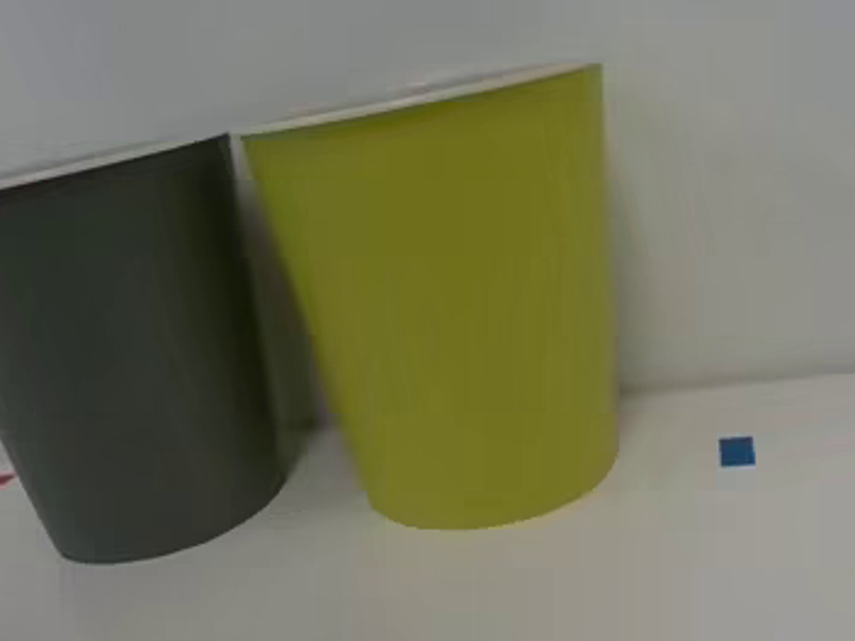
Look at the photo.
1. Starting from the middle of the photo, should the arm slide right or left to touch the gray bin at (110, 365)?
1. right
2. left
2
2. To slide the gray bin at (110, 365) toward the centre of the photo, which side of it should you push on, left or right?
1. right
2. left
2
